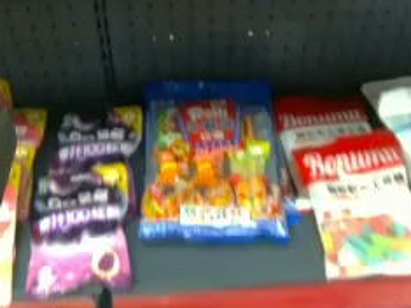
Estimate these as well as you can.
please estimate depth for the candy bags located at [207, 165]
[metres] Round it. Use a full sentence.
Relative to the camera, the candy bags located at [207, 165] sits at a depth of 0.64 m.
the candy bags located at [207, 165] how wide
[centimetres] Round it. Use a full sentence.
Width-wise, the candy bags located at [207, 165] comes in at 15 cm.
